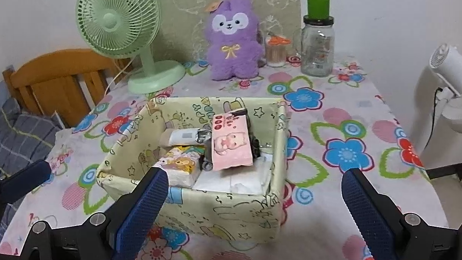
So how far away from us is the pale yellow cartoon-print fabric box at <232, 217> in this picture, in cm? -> 19.1 cm.
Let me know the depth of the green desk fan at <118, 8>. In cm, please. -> 38.8 cm.
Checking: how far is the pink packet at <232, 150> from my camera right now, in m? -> 0.225 m.
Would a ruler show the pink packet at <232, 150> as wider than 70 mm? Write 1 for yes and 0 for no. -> 0
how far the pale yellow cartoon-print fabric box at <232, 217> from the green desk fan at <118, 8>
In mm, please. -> 441 mm.
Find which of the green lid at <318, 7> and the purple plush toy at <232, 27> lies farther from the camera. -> The purple plush toy.
